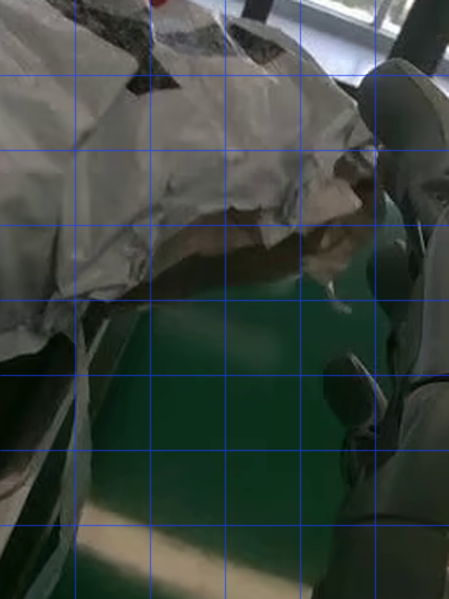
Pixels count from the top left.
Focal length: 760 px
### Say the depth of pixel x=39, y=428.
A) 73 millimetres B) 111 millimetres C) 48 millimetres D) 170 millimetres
D

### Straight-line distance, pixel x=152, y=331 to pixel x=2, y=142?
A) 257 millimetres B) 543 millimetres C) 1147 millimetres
A

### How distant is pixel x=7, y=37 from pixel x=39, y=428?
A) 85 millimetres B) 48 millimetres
A

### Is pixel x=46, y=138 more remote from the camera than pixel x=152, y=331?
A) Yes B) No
B

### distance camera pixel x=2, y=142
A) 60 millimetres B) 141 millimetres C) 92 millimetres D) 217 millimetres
B

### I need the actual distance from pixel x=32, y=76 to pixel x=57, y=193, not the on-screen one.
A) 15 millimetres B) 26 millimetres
B

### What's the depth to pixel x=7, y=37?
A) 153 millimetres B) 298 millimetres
A

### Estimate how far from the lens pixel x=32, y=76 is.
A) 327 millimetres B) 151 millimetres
B

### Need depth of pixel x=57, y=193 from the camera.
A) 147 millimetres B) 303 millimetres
A

